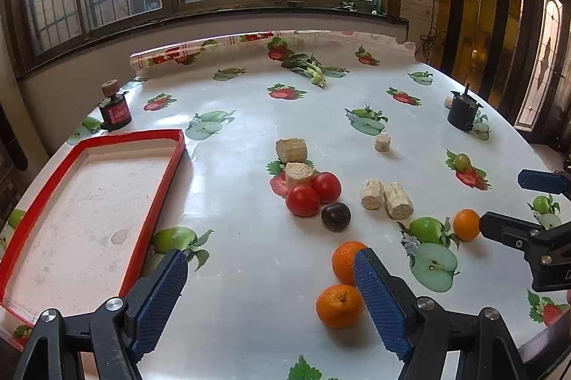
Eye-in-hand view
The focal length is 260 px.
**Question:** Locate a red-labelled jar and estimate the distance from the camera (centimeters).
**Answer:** (114,111), 41 cm

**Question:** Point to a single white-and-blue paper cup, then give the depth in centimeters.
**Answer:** not in this picture

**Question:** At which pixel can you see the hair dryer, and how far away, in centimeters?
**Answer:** no hair dryer in view

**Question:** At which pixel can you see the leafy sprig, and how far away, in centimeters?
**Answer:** (309,68), 56 cm

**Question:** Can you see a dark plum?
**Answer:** yes

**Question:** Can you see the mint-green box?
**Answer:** no

